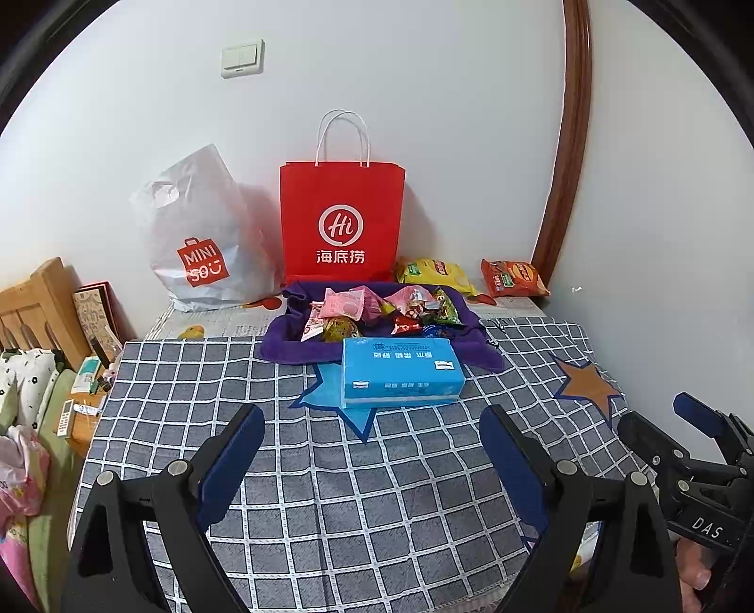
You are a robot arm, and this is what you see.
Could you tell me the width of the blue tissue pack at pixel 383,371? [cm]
9.3 cm
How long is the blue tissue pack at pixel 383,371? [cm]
15.4 cm
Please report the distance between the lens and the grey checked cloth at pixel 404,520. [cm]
25.1 cm
